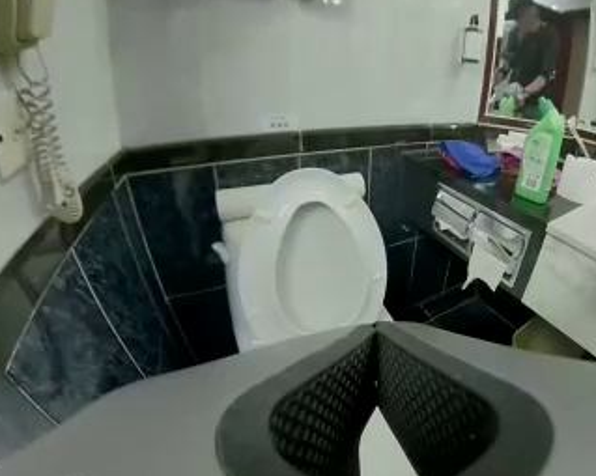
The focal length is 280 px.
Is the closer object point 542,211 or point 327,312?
point 542,211

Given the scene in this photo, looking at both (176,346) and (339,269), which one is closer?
(339,269)

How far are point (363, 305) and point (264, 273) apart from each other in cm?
26.0

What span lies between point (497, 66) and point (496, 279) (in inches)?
32.12

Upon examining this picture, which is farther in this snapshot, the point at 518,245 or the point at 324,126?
the point at 324,126

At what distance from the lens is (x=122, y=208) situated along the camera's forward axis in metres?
0.663

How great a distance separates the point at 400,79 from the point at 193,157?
2.105 ft

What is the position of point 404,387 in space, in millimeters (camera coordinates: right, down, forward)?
(34, 53, 90)

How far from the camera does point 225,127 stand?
698 mm

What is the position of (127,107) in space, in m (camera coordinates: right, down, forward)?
(-0.422, -0.289, 0.614)

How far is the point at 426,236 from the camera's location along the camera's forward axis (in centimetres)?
111.6

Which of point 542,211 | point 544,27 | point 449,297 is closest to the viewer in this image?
point 542,211

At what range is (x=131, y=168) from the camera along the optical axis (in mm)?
690

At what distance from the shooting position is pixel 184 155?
707mm

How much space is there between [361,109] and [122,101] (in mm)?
634

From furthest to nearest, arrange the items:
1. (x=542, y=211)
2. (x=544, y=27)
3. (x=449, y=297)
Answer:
(x=449, y=297), (x=544, y=27), (x=542, y=211)

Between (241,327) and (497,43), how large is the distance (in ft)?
4.240

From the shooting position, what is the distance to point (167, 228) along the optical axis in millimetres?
800

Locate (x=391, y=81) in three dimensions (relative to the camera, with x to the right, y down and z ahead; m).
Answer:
(0.266, -0.473, 0.728)

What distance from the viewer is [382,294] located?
732 millimetres

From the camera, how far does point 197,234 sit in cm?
83.2

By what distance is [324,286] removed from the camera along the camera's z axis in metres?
0.710

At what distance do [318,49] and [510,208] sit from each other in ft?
2.069
